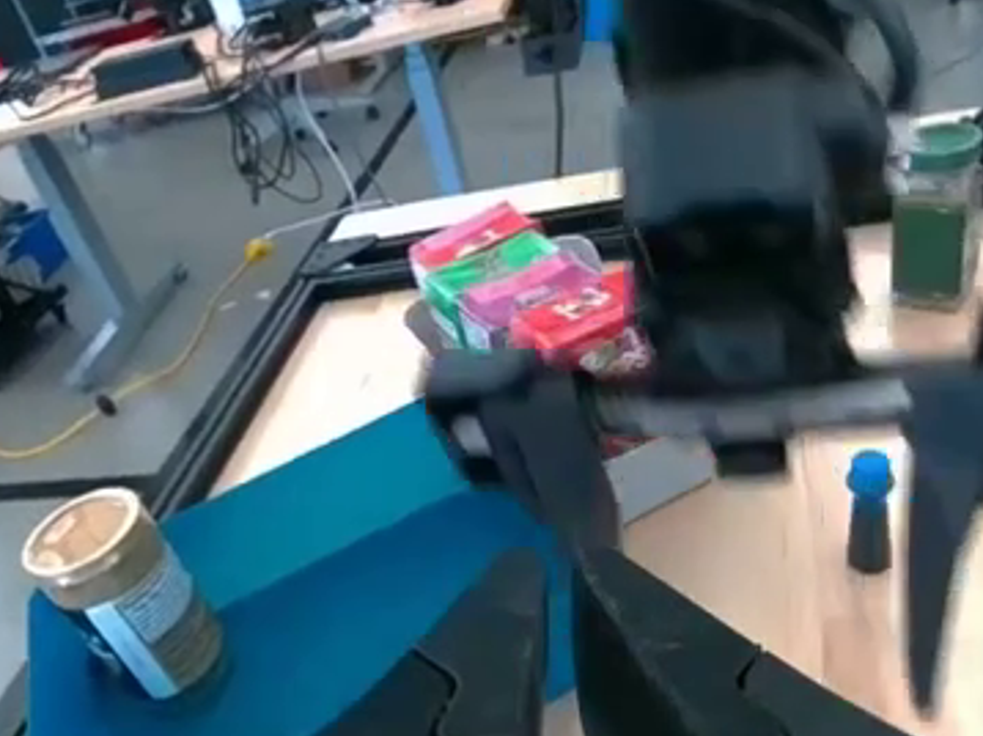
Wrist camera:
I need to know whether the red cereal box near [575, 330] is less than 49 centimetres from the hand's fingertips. yes
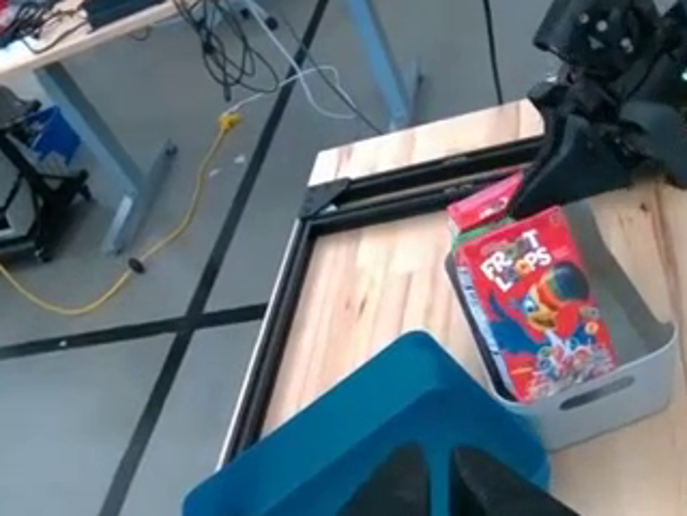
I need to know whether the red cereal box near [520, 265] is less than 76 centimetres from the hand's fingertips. yes
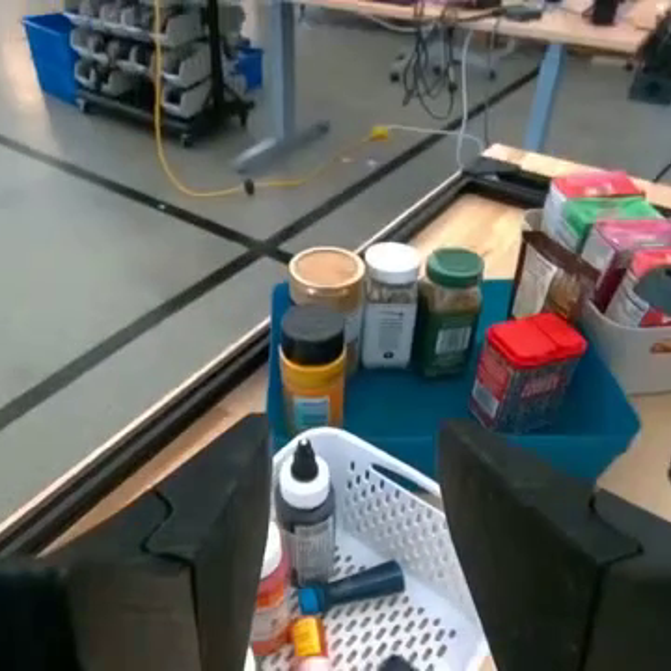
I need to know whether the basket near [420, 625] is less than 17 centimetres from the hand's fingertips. no
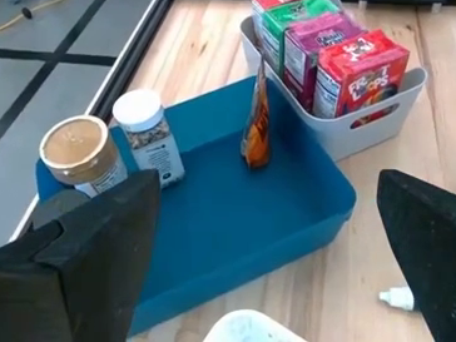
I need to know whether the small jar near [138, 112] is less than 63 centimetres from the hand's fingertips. yes
